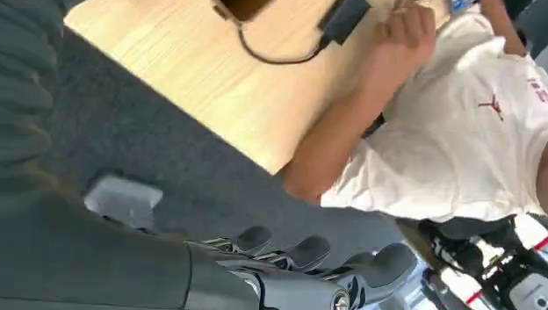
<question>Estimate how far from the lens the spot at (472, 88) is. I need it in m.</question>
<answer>0.695 m</answer>
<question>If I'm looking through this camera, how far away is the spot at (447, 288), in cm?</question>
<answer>174.6 cm</answer>
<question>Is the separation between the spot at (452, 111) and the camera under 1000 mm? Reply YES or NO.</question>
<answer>YES</answer>
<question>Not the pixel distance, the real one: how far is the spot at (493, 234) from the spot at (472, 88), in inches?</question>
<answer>48.4 in</answer>
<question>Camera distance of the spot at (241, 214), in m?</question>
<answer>2.127 m</answer>
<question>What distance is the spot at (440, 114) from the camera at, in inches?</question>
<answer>27.6 in</answer>
